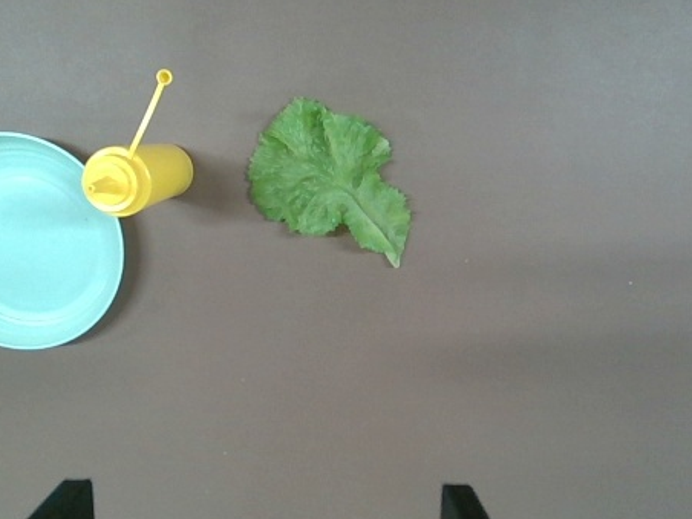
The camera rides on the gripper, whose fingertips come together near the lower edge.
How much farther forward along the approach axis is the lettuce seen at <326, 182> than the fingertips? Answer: about 38.0 cm
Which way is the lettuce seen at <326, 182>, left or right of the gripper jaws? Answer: right
